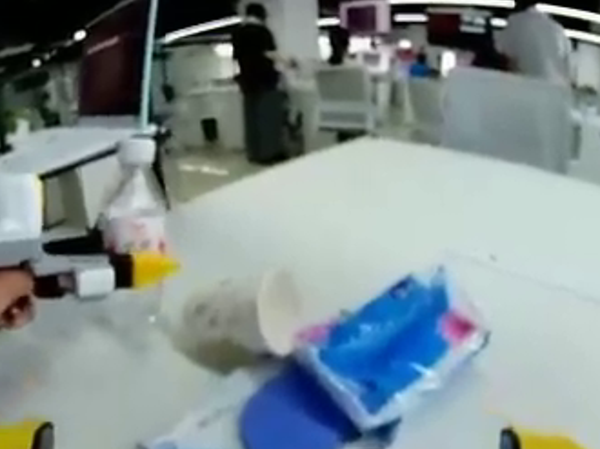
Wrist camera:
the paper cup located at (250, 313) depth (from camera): 274 mm
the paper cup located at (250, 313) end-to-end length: 93 mm
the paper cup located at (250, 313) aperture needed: 52 mm
